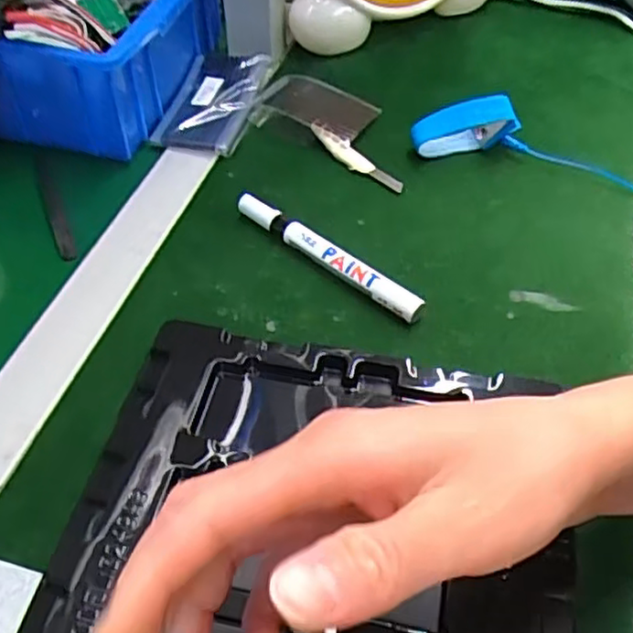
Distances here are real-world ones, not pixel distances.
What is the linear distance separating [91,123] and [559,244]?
32.5 centimetres

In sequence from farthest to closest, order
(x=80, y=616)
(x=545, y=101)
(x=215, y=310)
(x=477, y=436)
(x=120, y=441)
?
(x=545, y=101), (x=215, y=310), (x=120, y=441), (x=80, y=616), (x=477, y=436)

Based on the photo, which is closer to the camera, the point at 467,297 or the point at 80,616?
the point at 80,616

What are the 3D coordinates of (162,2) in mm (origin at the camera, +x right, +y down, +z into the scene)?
(-110, -224, 477)

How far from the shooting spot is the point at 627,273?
41.5cm

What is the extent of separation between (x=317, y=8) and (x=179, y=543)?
1.590 feet

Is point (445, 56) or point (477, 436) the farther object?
point (445, 56)

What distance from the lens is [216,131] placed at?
0.489m

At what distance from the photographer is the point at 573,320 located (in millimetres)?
389

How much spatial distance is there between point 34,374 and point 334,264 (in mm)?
179

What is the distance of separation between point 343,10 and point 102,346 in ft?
1.139

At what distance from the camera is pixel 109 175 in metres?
0.495

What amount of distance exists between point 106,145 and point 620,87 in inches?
16.12

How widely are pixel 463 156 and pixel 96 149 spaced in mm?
265

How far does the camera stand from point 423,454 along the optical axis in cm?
18.5

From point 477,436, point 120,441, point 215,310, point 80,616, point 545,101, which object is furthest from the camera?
point 545,101

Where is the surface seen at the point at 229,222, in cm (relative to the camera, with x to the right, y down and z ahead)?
(-5.7, -6.1, 43.8)

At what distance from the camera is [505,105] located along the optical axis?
462 mm

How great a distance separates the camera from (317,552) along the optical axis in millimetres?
168

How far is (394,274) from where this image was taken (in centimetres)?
41.7

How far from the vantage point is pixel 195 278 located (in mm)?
406

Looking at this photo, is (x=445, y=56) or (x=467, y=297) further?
(x=445, y=56)

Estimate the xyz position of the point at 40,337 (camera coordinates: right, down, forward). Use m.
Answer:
(-0.152, 0.012, 0.369)
